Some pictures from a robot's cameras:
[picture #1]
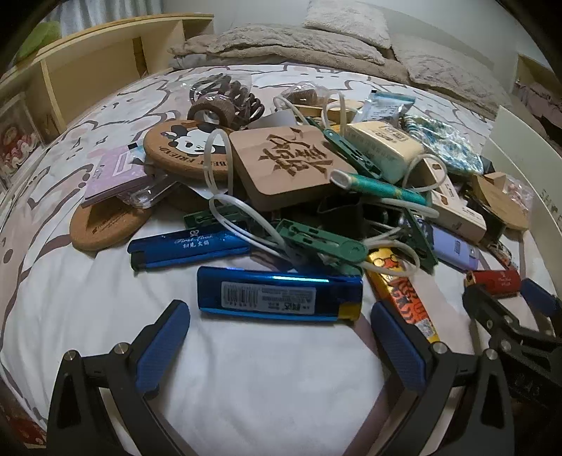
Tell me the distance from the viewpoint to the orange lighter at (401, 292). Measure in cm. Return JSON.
{"value_cm": 10.2}
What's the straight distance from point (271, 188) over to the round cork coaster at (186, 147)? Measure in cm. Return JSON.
{"value_cm": 7.3}
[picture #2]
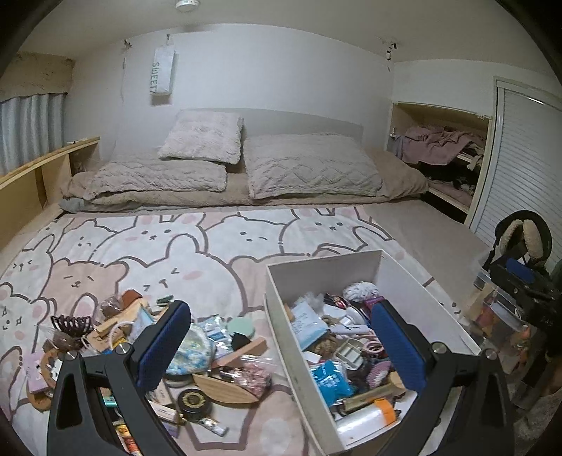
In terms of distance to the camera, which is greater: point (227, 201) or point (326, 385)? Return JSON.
{"value": "point (227, 201)"}
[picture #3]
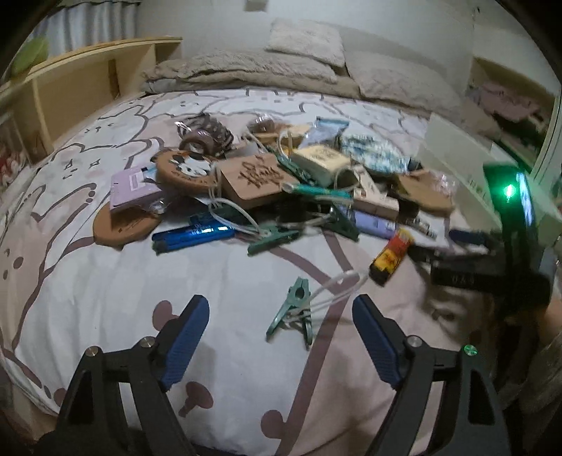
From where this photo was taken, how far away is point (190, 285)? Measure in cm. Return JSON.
{"value_cm": 15.9}
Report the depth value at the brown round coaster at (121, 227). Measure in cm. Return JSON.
{"value_cm": 17.8}
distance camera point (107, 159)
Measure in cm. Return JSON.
{"value_cm": 29.8}
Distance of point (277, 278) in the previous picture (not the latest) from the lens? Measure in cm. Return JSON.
{"value_cm": 38.3}
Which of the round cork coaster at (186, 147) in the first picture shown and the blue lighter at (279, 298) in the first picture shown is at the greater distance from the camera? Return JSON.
{"value": "round cork coaster"}
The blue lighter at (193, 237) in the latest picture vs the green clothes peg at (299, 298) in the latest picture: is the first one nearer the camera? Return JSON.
{"value": false}
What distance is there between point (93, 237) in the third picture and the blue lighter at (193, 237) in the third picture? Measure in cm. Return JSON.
{"value_cm": 12.7}
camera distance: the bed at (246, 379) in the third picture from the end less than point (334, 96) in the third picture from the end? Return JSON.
{"value": true}
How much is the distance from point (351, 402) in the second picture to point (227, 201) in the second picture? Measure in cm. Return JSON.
{"value_cm": 79.0}
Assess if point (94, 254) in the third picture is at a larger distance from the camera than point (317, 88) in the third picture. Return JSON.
{"value": false}
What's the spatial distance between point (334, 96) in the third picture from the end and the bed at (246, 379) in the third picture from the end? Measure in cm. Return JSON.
{"value_cm": 44.5}
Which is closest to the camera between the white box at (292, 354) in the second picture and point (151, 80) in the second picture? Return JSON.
{"value": "white box at (292, 354) in the second picture"}
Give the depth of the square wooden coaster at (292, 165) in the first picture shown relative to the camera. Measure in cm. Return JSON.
{"value_cm": 12.9}
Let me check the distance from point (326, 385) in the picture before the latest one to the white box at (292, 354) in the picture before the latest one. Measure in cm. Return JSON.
{"value_cm": 7.0}
